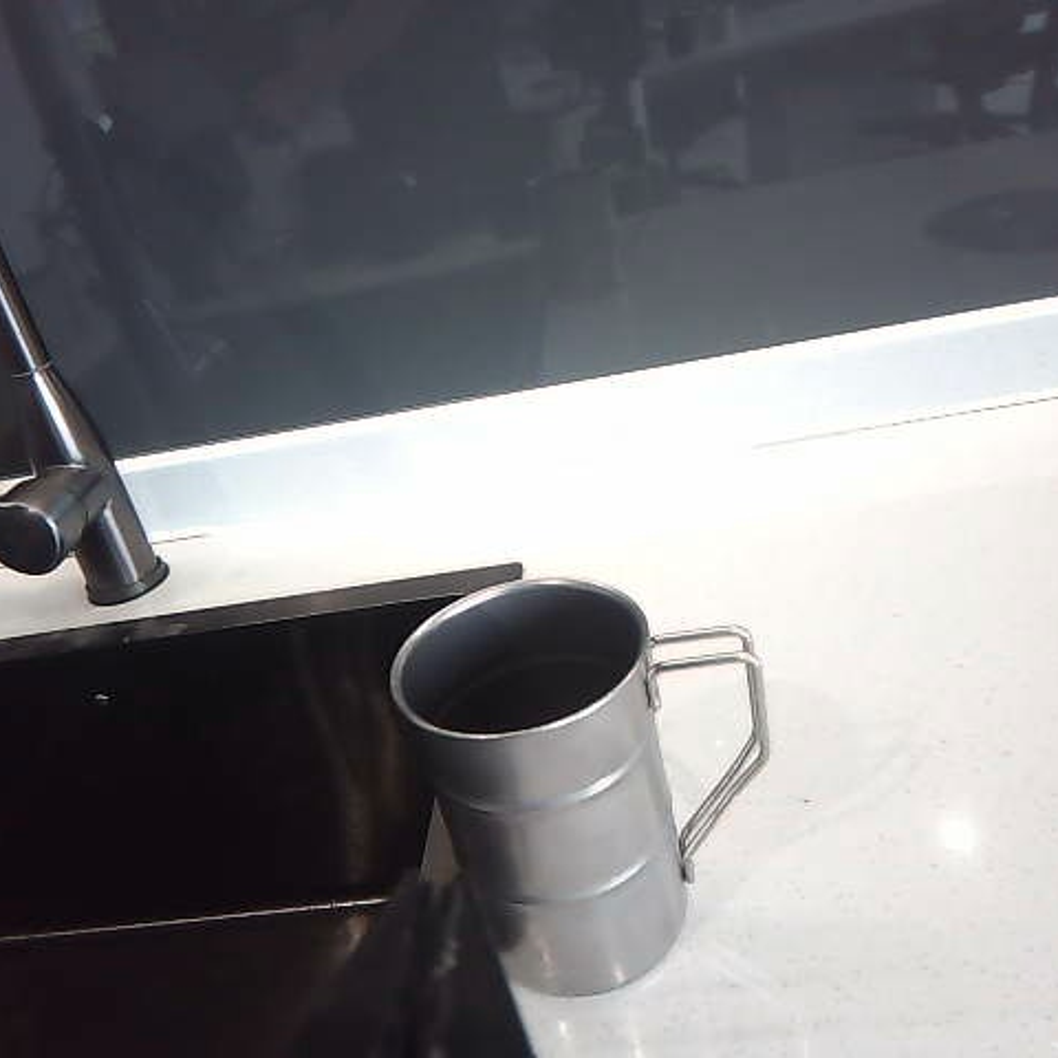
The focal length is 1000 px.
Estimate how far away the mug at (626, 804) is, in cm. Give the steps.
Physical size: about 11.8 cm
Edge pixels: (537, 580), (678, 934)
Size in pixels = sqrt((678 - 537)^2 + (934 - 580)^2) = 381 px
Distance = focal length * physical size / size in pixels = 1000 * 11.8 / 381 = 31.0 cm
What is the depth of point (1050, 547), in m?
0.46
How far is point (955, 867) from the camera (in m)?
0.32
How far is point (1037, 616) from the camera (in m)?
0.42
